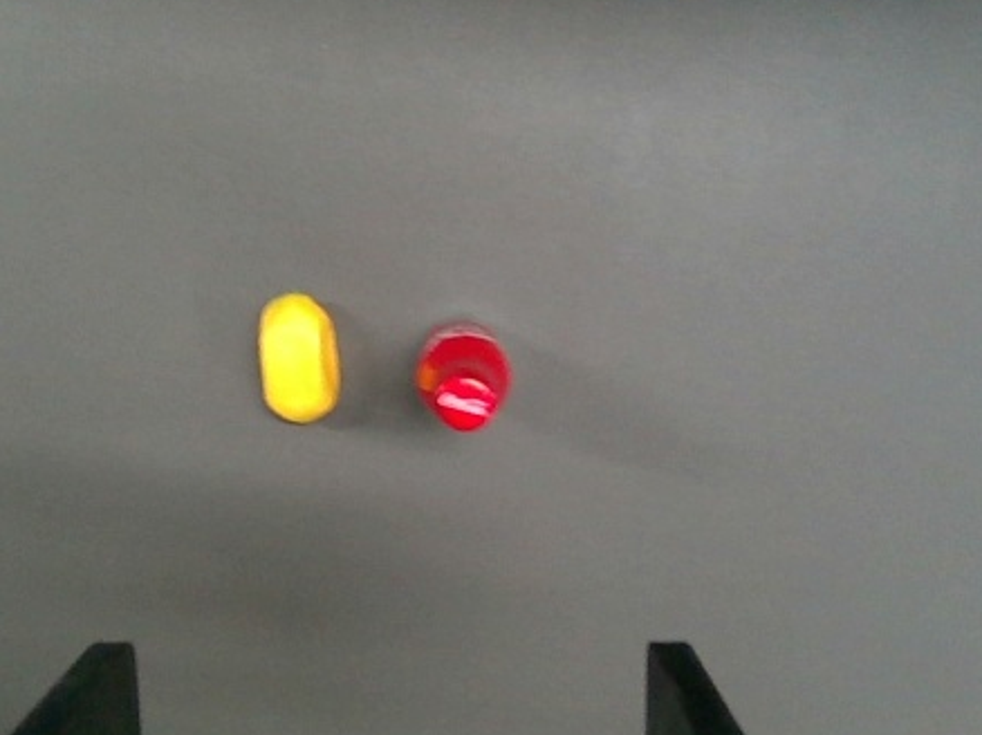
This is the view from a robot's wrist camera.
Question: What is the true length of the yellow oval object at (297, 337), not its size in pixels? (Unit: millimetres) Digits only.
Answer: 82

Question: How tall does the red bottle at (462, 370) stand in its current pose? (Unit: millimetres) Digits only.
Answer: 185

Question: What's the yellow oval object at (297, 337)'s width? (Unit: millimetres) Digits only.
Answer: 47

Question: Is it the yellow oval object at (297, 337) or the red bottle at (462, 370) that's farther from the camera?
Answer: yellow oval object

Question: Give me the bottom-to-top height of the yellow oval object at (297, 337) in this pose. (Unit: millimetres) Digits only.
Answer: 47

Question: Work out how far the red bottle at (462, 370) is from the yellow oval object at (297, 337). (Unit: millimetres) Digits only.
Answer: 163

